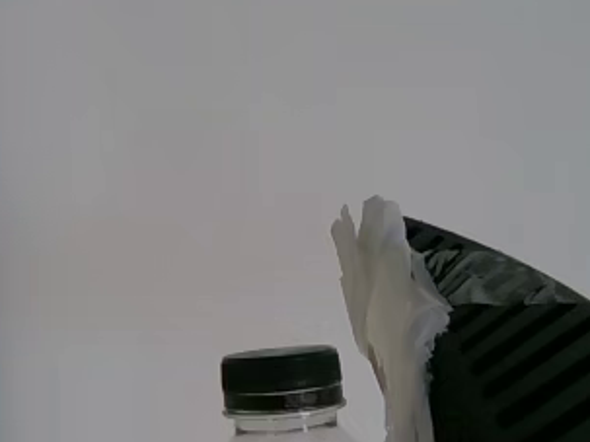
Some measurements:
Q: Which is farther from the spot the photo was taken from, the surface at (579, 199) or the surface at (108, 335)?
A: the surface at (108, 335)
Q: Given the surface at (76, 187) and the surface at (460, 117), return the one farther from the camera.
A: the surface at (76, 187)
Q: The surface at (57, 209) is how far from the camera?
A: approx. 0.638 m
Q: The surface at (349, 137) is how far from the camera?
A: approx. 0.562 m
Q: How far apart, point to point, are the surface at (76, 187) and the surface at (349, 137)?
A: approx. 0.234 m
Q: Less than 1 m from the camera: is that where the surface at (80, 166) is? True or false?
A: true
